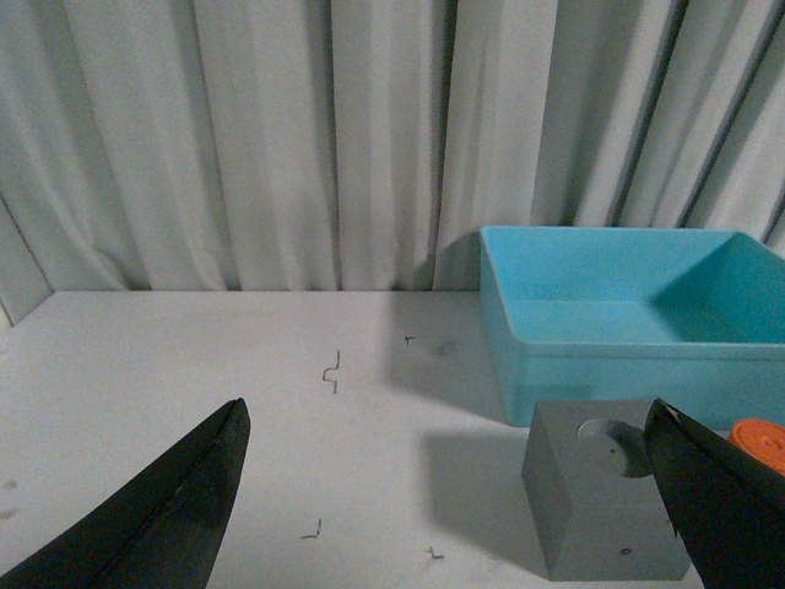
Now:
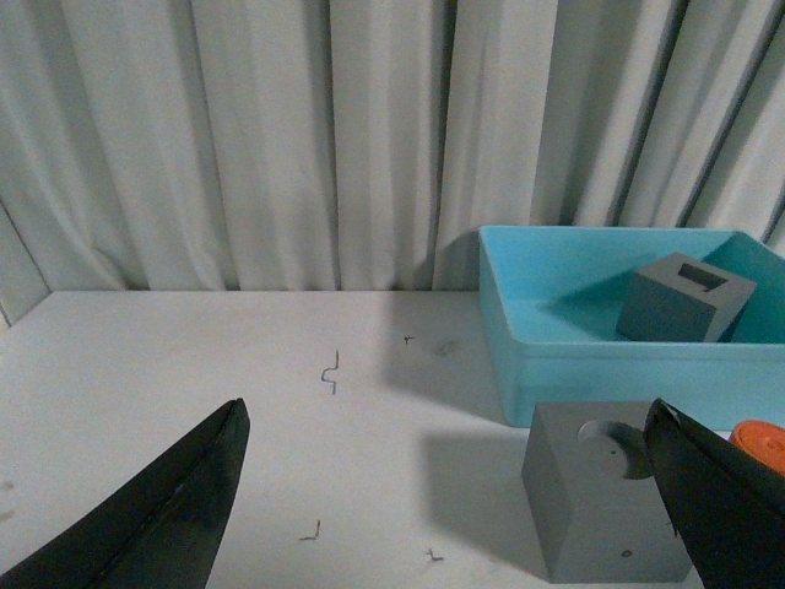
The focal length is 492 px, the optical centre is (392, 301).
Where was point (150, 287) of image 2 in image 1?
[151, 287]
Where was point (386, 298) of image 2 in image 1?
[387, 299]
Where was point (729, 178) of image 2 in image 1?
[728, 179]
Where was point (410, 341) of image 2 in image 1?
[411, 341]
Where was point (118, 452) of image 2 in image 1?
[120, 451]
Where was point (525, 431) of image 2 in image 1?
[525, 430]
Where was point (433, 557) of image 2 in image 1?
[434, 555]
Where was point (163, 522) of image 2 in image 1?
on the gripper
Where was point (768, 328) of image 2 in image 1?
[767, 328]
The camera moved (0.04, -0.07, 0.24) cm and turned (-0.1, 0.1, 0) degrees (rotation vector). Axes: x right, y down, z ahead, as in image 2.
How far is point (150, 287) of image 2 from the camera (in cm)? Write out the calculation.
Match in image 1: (151, 287)
Lens distortion: small
Corrected for the turn = (151, 287) rotated by (0.1, -0.1, 0) degrees = (150, 286)
Shift in y = 286 − 287 = -1 px, too small to triangulate
Depth by eye ≈ 64.2 cm
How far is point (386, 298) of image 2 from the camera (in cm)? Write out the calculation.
Match in image 1: (387, 299)
Lens distortion: small
Corrected for the turn = (387, 299) rotated by (0.1, -0.1, 0) degrees = (386, 298)
Shift in x = 386 − 386 = 0 px, too small to triangulate
Depth by eye ≈ 63.8 cm
